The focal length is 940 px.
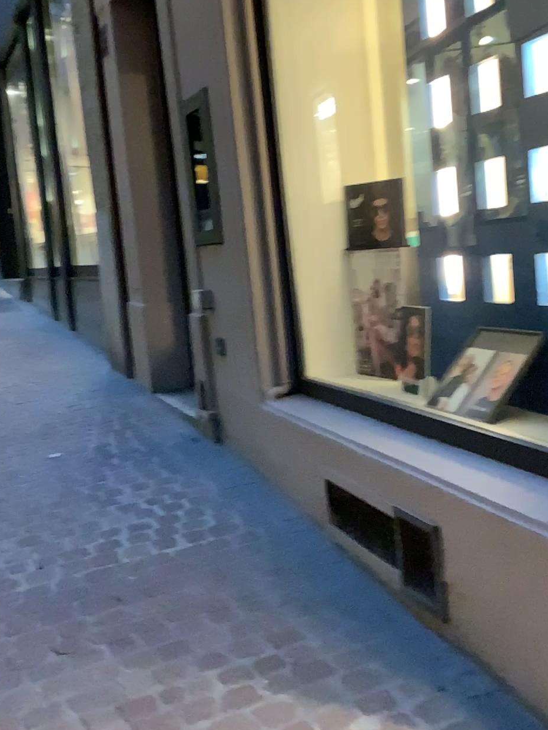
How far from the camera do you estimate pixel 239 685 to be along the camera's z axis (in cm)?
231

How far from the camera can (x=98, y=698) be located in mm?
2324

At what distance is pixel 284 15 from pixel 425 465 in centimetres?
199

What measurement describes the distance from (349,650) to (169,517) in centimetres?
123

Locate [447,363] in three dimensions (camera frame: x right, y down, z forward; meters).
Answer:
(0.59, -0.01, 3.22)

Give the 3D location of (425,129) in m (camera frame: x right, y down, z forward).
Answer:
(0.50, -0.77, 3.05)

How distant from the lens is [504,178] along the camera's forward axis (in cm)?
269

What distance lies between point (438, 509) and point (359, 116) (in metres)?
1.90

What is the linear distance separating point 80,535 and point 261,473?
30.4 inches

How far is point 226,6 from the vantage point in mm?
3561

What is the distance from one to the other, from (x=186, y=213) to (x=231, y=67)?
0.91 metres

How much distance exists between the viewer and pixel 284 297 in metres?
3.66

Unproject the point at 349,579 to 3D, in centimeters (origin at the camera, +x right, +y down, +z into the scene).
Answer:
(23, 64, 282)

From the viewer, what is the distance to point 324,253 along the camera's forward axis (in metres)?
3.67

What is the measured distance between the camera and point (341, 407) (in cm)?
323

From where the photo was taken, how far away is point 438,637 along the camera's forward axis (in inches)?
94.9

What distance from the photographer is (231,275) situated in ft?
12.7
